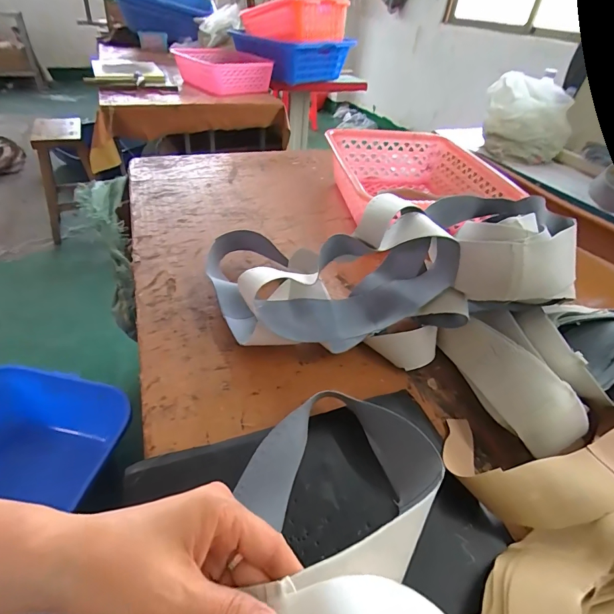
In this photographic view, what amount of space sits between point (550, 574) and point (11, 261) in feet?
6.692

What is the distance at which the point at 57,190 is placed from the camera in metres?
1.877

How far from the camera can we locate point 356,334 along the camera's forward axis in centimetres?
48.8

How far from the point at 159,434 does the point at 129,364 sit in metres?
1.004

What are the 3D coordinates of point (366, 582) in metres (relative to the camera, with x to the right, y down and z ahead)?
(0.032, 0.148, 0.204)

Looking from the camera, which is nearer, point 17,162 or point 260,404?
point 260,404

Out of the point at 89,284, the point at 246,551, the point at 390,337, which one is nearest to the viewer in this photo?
the point at 246,551

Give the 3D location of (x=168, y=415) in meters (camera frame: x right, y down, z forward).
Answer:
(-0.155, 0.121, 0.427)

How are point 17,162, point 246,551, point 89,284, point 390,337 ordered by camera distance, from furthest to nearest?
1. point 17,162
2. point 89,284
3. point 390,337
4. point 246,551

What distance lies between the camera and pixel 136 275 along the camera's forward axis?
612mm

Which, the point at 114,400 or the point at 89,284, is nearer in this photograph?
the point at 114,400

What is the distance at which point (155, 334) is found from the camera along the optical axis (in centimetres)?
51.9

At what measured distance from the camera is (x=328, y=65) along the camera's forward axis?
1542 mm

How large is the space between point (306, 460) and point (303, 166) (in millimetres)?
841

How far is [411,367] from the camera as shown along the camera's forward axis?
48.7 centimetres

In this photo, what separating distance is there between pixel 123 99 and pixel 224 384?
1.293 m

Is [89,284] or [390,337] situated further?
[89,284]

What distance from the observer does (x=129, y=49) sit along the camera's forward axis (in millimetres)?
1974

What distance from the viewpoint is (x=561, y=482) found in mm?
324

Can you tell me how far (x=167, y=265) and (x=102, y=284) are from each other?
40.53 inches

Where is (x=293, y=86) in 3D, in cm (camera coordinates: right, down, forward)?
(-5.4, -91.6, 158.2)

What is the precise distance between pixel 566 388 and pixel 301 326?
0.950 feet

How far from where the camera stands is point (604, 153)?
0.857 meters
